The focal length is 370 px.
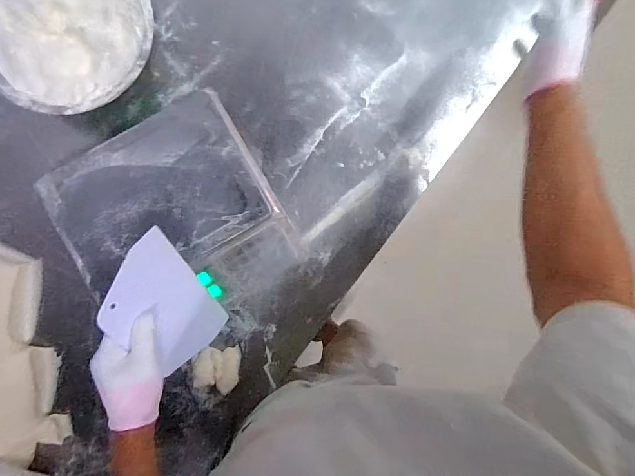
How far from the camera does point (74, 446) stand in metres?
0.682

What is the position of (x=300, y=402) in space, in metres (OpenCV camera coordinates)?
(-0.022, 0.202, 0.458)

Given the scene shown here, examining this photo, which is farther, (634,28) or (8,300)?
(634,28)

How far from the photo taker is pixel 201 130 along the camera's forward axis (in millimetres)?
551

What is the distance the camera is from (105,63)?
0.600 meters

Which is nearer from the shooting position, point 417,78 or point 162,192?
point 162,192

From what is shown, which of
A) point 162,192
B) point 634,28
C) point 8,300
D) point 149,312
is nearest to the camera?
point 149,312

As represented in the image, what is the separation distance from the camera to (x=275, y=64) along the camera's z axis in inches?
26.28

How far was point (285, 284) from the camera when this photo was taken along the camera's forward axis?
2.221 feet

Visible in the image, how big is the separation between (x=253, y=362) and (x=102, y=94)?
530mm

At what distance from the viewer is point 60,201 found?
1.802ft

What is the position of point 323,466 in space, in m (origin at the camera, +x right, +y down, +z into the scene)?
(0.005, 0.205, 0.340)

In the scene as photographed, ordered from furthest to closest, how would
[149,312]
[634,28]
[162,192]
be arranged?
[634,28] > [162,192] > [149,312]

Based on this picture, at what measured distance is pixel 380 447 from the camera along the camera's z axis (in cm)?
32.6

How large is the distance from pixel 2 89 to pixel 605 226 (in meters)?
0.838

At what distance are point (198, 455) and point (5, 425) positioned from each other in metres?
0.344

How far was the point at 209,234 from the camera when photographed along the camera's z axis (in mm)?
561

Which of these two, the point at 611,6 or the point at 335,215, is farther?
the point at 611,6

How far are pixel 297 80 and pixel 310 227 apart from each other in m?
0.277

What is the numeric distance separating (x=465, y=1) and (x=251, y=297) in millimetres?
691

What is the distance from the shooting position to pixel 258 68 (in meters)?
0.666

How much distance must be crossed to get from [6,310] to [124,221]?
0.305m

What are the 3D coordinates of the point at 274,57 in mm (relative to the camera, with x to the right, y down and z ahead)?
(-81, -340, 666)
